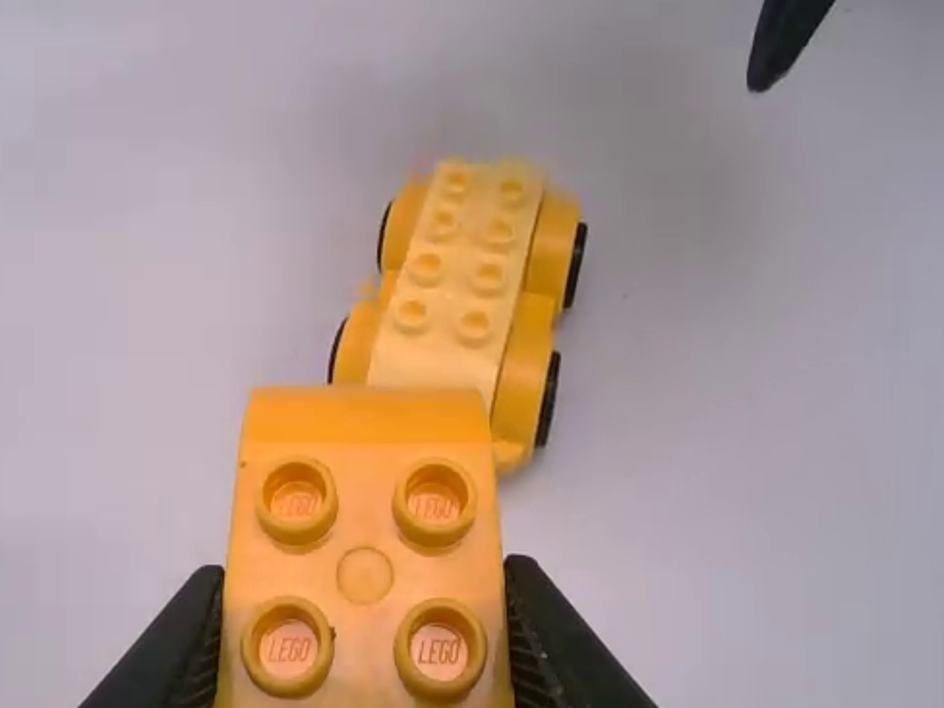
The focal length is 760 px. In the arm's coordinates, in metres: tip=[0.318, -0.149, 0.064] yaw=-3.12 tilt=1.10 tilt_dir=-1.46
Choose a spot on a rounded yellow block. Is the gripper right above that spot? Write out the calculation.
Rounded yellow block: pixel (364, 579)
Where the gripper would land: (364, 606)
Gap right in the picture ~ 0.002 m
Gap up in the picture ~ 0.001 m
Picture right, in the arm's axes = (cos(yaw), sin(yaw)) = (cos(-3.12), sin(-3.12)) = (-1.000, -0.022)
Picture up, in the arm's axes = (-sin(yaw), cos(yaw)) = (0.022, -1.000)
Move = gap right * picture right + gap up * picture up = 0.002 * (-1.000, -0.022) + 0.001 * (0.022, -1.000) = (-0.002, -0.001) m
Target = tip + move = (0.318, -0.149) + (-0.002, -0.001) = (0.316, -0.150) m
Length of the move = sqrt((-0.002)**2 + (-0.001)**2) = 0.002 m
Lined up (within 0.02 m)? 0.002 < 0.02, so yes
